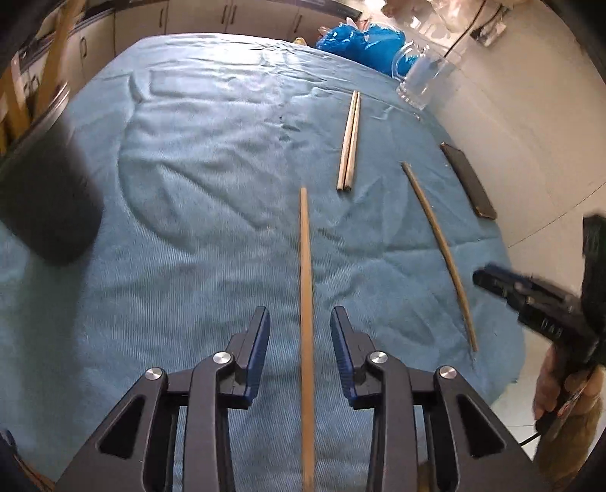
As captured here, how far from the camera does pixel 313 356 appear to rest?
0.454ft

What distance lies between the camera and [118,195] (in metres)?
0.134

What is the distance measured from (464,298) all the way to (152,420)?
272mm

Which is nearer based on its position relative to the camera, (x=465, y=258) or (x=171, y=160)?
(x=171, y=160)

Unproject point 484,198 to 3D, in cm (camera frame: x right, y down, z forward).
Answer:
(33.5, -10.1, 32.0)

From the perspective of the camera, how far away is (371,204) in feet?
0.695

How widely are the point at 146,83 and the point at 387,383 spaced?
370 mm

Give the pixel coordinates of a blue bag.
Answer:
(360,41)

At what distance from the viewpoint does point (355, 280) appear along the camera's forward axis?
6.76 inches

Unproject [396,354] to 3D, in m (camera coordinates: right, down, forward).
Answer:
(0.073, 0.078, 0.157)

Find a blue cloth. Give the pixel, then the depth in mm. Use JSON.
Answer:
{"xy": [197, 197], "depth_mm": 156}

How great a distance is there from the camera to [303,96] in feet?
0.850

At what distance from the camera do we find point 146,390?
0.178ft

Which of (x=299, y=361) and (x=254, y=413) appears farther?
(x=299, y=361)

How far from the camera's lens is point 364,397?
0.213 ft

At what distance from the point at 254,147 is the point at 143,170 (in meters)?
0.101

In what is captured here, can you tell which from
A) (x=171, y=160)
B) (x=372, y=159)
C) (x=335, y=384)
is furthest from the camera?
(x=372, y=159)

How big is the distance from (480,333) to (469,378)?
0.187ft

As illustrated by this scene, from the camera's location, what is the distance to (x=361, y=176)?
22.4 centimetres
